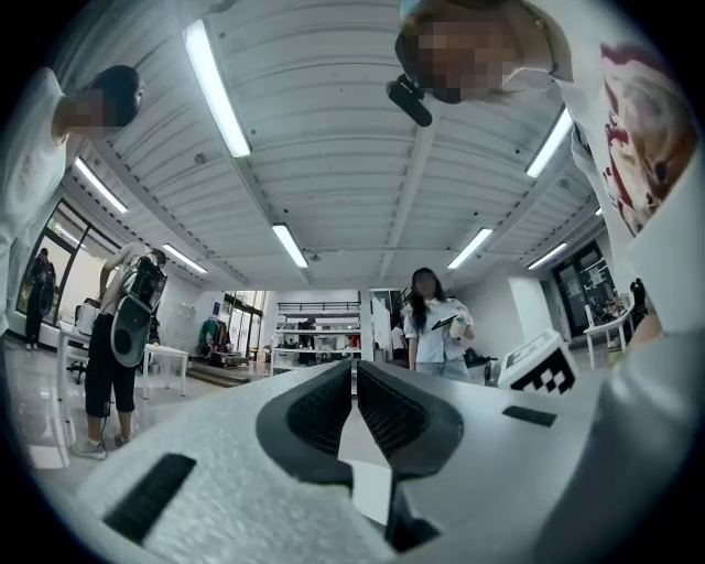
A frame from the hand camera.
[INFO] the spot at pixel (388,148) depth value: 151 cm
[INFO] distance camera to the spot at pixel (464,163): 158 cm
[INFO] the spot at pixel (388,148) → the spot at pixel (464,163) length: 100 cm
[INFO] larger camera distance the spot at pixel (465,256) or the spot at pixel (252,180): The spot at pixel (465,256)
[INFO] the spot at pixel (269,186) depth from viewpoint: 188 cm
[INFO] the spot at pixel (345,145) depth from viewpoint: 149 cm
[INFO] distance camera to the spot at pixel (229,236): 269 cm
